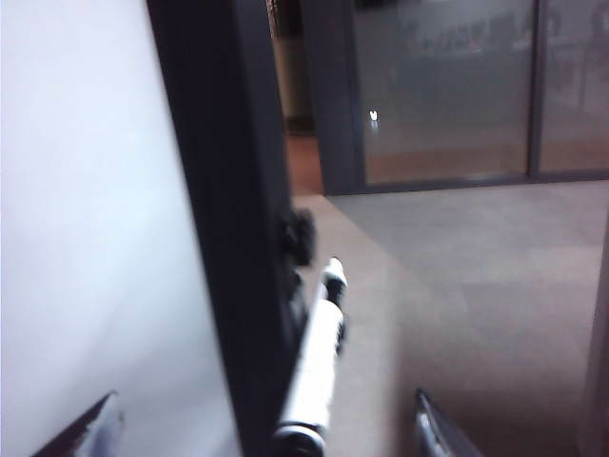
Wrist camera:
**Question:** Depth reading at the spot at pixel 343,53 (metres)?
**Answer:** 2.67

**Question:** How far does the spot at pixel 443,38 lie from the point of view of this shot (metres)?
**Answer:** 2.58

**Question:** the depth at the spot at pixel 480,77 (metres)?
**Answer:** 2.64

**Question:** Which is more close to camera, the spot at pixel 519,106 or the spot at pixel 329,336?
**Answer:** spot at pixel 329,336

**Question:** So which is further, the spot at pixel 450,385 or the spot at pixel 464,128?
**Answer:** spot at pixel 464,128

**Question:** Say how far the spot at pixel 329,336 is from the spot at pixel 464,128. (in metres)
**Answer:** 2.83

**Question:** Q: distance between the spot at pixel 343,53 and the spot at pixel 519,106 (metres)?
**Answer:** 1.13

